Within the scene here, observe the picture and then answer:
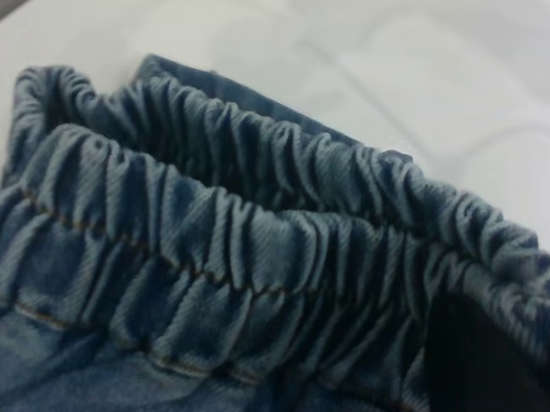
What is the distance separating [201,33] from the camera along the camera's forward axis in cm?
31.8

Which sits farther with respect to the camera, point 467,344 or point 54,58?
point 54,58

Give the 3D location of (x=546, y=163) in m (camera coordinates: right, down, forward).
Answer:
(0.163, -0.025, 0.334)

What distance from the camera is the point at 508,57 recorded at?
13.79 inches

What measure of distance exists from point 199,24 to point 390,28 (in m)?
0.115

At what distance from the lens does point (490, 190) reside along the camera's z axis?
1.054 ft

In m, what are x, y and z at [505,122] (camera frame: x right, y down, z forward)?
(0.139, -0.051, 0.336)

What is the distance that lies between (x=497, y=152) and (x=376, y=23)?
106 millimetres

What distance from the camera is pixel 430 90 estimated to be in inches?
13.02

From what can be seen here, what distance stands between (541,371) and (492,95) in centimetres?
28.1

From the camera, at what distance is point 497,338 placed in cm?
9.7

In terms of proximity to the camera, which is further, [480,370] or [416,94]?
[416,94]

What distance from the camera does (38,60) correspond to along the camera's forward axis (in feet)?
0.990

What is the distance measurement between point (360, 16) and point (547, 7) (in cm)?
13.2

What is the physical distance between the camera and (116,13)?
12.36 inches

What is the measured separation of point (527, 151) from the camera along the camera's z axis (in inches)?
13.12

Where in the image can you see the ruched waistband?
(255, 232)

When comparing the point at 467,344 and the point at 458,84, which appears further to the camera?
the point at 458,84
